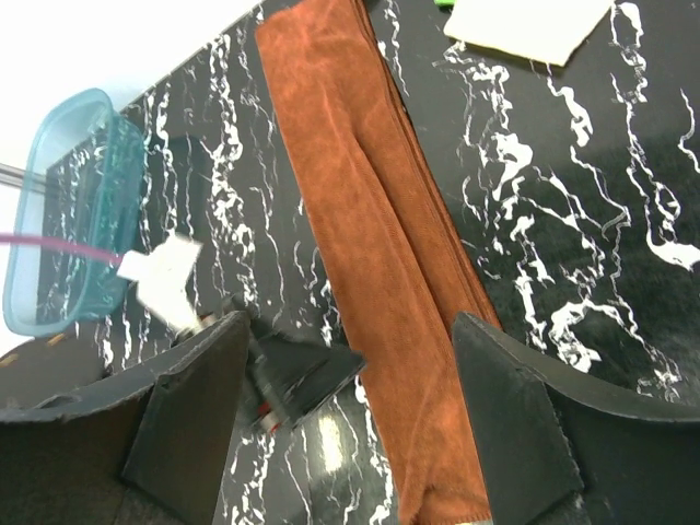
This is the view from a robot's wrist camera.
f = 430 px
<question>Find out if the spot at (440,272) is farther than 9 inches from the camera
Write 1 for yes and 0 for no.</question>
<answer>1</answer>
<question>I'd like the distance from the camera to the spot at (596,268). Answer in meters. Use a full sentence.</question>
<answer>Along the camera's viewing axis, the spot at (596,268) is 0.307 meters out.</answer>
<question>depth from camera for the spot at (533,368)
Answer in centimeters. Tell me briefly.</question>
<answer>The depth of the spot at (533,368) is 9.3 centimeters.</answer>
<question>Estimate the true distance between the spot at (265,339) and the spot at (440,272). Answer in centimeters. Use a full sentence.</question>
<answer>The segment joining the spot at (265,339) and the spot at (440,272) has a length of 15.9 centimeters.</answer>
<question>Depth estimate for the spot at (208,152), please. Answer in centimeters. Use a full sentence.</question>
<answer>The z-distance from the camera to the spot at (208,152) is 57.8 centimeters.</answer>
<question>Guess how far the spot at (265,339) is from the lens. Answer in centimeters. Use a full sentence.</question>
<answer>The spot at (265,339) lies at roughly 29.3 centimeters from the camera.</answer>
